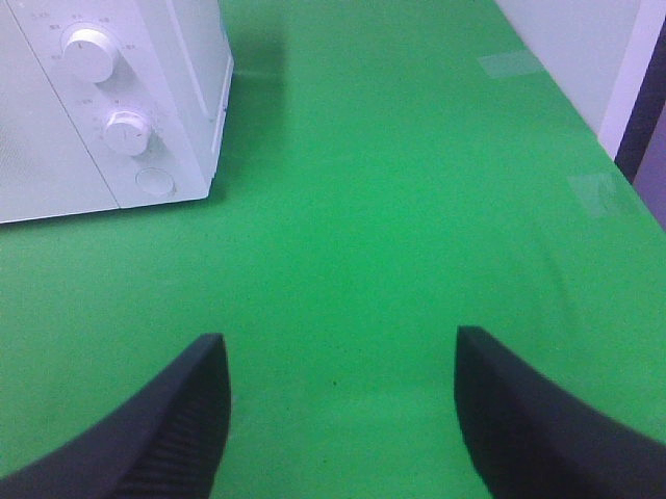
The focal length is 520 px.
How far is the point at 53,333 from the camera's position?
17.78 inches

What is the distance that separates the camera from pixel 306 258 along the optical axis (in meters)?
0.487

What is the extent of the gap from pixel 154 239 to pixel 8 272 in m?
0.137

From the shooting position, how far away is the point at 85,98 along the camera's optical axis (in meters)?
0.441

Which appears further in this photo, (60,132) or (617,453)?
(60,132)

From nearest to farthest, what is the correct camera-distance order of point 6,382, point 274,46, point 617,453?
point 617,453
point 6,382
point 274,46

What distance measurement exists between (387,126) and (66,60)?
347mm

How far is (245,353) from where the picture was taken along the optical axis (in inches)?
16.63

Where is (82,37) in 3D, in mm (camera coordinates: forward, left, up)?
(390, 186, 144)

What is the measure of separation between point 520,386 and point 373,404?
308 millimetres

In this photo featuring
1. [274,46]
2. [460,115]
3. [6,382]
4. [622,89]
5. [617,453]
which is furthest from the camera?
[274,46]

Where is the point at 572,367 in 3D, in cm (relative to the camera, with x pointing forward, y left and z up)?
(39.4, -18.0, -10.2)

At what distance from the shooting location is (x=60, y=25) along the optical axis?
397 mm

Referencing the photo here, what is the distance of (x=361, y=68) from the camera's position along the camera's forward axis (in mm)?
714

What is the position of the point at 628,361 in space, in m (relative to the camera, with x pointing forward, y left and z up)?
(0.395, -0.221, -0.098)

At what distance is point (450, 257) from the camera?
47.6 centimetres

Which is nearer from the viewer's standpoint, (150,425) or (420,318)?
(150,425)

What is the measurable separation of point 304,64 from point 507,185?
1.145 ft

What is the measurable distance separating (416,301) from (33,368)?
0.321 m

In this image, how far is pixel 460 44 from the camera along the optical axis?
738 mm

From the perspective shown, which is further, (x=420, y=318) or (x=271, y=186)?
(x=271, y=186)

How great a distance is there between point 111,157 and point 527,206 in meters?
0.399

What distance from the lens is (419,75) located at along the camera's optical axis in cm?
69.1
